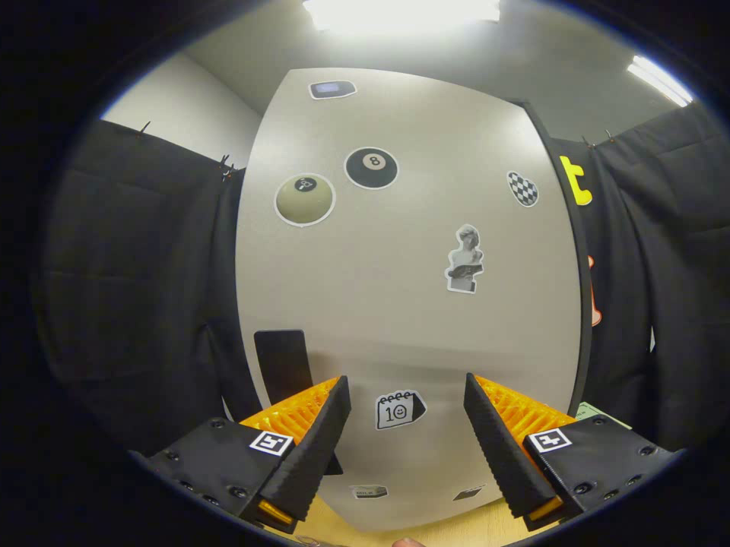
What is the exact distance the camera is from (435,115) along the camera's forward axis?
0.209m

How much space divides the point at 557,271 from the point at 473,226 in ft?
0.408

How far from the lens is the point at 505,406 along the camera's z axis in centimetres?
8.8

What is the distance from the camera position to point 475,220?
196 millimetres

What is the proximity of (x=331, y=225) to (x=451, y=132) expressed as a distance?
6.93 inches

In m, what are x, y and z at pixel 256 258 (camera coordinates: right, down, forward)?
(-0.082, -0.013, 0.169)

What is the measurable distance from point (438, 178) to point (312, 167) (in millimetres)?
111

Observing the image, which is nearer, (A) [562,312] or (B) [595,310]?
(A) [562,312]

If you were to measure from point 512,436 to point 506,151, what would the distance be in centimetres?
30.6

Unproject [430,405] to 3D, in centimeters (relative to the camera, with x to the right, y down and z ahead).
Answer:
(5.1, 12.6, 17.0)

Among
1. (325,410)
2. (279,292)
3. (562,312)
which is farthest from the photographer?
(562,312)

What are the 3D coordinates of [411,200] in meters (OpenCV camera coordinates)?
(0.037, -0.070, 0.190)

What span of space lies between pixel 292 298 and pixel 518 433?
0.537 ft

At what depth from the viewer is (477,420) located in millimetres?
100

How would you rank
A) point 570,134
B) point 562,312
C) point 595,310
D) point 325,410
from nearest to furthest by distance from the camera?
point 325,410, point 562,312, point 595,310, point 570,134

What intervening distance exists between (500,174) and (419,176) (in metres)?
0.099

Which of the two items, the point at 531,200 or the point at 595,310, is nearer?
the point at 531,200

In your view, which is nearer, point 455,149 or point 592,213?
point 455,149

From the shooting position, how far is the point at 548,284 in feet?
0.660

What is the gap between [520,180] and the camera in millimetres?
212

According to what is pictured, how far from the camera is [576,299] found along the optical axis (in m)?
0.206

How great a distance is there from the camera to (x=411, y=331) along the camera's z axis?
177 millimetres

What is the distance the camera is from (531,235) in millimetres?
205
